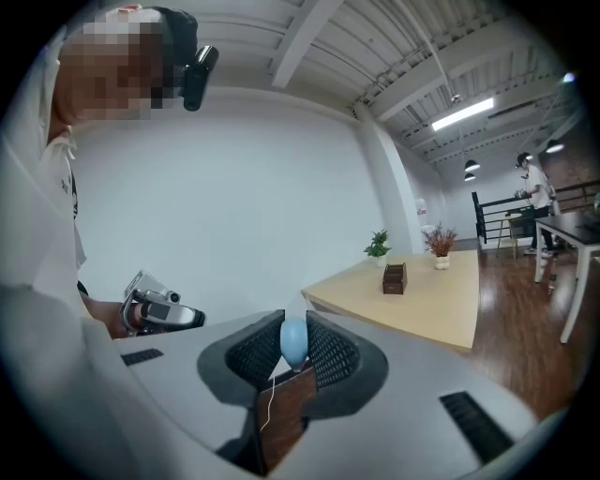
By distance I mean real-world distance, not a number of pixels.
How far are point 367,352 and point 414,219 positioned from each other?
2.102 metres

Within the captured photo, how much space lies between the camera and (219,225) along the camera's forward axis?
803 mm

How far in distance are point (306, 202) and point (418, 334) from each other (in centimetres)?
103.2

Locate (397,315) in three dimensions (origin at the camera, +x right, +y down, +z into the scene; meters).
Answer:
(0.370, 0.288, 0.441)

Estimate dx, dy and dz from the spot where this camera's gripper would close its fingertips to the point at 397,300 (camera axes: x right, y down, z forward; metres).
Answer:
(0.441, 0.217, 0.427)

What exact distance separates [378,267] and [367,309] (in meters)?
0.565

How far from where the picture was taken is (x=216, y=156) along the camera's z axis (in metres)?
0.807

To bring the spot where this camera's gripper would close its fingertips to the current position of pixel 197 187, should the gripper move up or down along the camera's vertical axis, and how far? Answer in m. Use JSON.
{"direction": "up", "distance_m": 0.390}

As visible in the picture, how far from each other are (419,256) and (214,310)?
1513 millimetres

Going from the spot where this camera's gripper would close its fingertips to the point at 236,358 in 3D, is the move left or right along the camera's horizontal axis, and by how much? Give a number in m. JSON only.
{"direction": "left", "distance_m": 0.024}

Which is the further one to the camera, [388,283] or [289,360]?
[388,283]

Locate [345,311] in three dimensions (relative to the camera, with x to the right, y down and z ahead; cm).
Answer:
(21.4, 33.8, 60.9)

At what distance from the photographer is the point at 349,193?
1.331m

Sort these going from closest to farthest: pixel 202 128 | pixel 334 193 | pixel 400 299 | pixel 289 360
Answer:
pixel 289 360 → pixel 400 299 → pixel 202 128 → pixel 334 193

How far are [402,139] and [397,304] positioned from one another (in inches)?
148.84

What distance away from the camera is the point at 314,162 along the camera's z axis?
117.1cm

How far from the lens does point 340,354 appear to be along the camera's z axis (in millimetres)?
62

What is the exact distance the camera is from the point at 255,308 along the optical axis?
852 millimetres

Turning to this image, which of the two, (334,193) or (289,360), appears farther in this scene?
(334,193)

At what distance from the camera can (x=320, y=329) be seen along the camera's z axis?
82 millimetres

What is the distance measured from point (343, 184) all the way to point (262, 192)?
81.6cm

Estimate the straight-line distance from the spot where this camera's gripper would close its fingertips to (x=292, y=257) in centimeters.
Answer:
89.7

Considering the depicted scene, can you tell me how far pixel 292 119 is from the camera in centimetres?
112.1

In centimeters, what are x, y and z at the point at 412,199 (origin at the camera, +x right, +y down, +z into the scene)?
(154.1, -56.1, 159.3)

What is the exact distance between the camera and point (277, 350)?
89 millimetres

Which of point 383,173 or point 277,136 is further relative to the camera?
point 383,173

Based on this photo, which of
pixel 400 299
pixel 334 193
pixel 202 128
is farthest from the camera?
pixel 334 193
